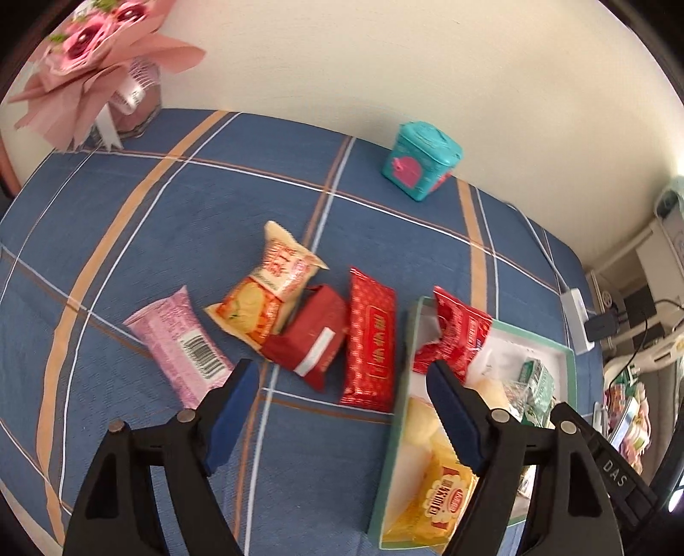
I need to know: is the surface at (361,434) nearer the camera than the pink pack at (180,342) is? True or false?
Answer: false
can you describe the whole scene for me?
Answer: a black two-fingered gripper is open over a table with a blue plaid cloth, where several snack packets in pink, orange and red are lying. on the right there's a green-rimmed tray with more wrapped snacks in it. a small teal container sits near the wall and a pink wrapped bouquet is in the top left corner.
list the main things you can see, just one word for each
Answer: packets, tray, tablecloth, bouquet, container, cable
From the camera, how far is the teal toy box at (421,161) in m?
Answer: 0.286
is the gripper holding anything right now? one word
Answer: nothing
